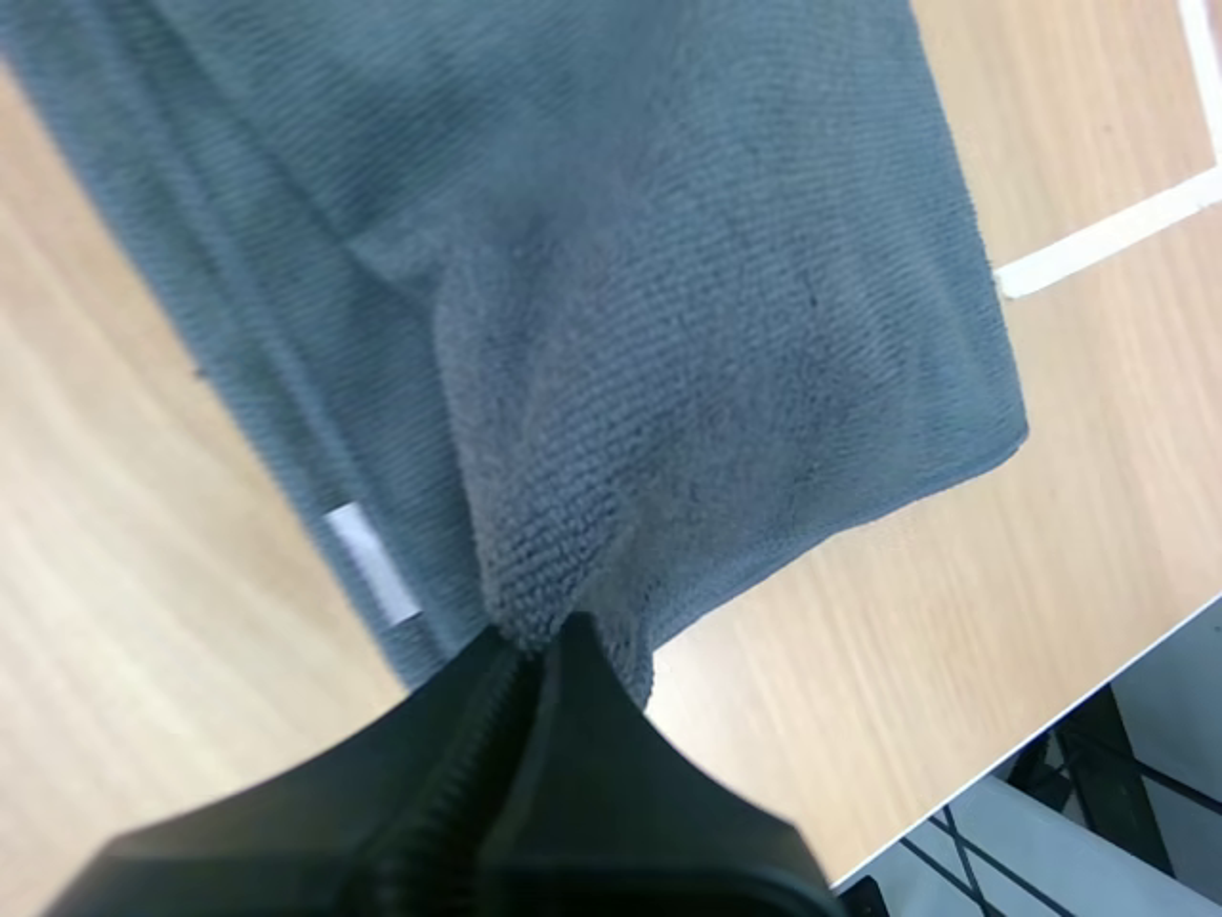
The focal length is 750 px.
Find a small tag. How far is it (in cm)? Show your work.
Position in the image: (346, 520)
Endpoints: (340, 507), (408, 620)
Size in pixels = √((408 − 340)² + (620 − 507)²) = 132 px
True size ≈ 3.2 cm
Depth = focal length × true size / size in pixels = 750 × 3.2 / 132 = 18.2 cm
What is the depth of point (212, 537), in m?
0.17
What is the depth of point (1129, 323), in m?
0.26
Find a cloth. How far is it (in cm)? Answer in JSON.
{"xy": [371, 199], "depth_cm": 16.1}
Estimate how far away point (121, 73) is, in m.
0.15
